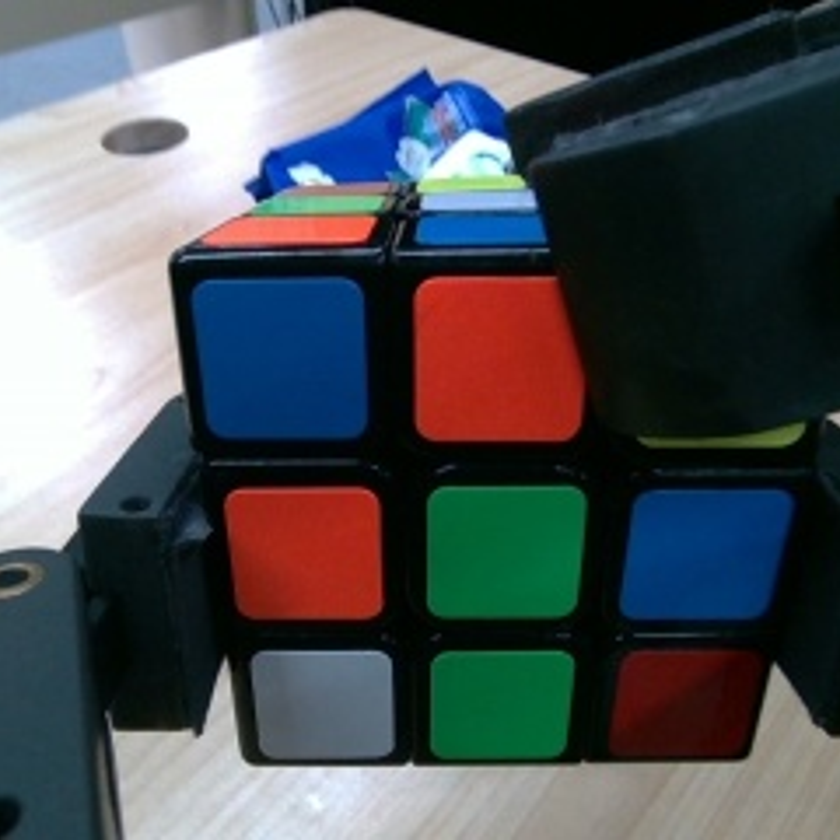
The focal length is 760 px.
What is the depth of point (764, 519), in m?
0.076
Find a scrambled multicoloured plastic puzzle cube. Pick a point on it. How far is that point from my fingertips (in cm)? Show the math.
Where the fingertips would meet: pixel (466, 433), depth ~ 11.2 cm
Scrambled multicoloured plastic puzzle cube: pixel (498, 568), depth ~ 7.7 cm
Ahead = object depth - fingertip depth = 7.7 - 11.2 = -3.5 cm
Right of the fingertips ~ 0.0 cm
Down from the fingertips ~ 1.3 cm
Straight-line distance = sqrt(ahead**2 + right**2 + down**2) = sqrt((-3.5)**2 + 0.0**2 + 1.3**2) = 3.7 cm
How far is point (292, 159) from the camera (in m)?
0.321
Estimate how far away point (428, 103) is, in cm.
34.1
